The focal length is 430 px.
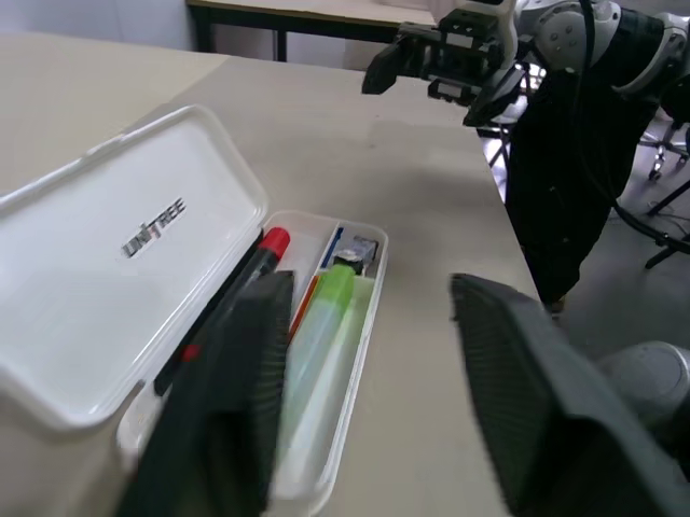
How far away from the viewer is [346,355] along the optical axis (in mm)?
227

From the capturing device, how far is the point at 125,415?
0.567ft

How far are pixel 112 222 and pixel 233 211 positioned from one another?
0.296ft

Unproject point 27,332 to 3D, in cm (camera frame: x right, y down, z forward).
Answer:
(-11.3, 2.6, 15.1)

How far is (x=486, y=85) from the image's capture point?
0.300 metres

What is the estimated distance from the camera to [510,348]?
7.0 cm

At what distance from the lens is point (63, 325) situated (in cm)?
16.1

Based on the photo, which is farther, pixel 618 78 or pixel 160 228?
pixel 618 78

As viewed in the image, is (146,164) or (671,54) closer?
(146,164)

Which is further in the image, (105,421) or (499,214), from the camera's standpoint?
(499,214)

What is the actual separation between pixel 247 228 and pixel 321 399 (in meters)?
0.128

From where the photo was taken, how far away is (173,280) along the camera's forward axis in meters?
0.213

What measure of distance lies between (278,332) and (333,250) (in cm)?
22.1

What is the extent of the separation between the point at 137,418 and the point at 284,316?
0.125 metres

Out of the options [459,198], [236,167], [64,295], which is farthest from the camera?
[459,198]

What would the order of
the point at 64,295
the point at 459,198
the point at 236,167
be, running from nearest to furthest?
1. the point at 64,295
2. the point at 236,167
3. the point at 459,198

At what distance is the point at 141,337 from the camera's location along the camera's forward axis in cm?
18.8

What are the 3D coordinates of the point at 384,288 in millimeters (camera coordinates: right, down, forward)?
(26, 19, 283)

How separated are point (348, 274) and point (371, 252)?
4.4 centimetres

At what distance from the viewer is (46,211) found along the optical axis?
165 millimetres

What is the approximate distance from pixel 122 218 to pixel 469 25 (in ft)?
0.832

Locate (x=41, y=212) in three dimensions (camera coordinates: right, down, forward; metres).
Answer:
(-0.116, -0.018, 0.163)

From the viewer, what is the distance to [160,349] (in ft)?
0.638
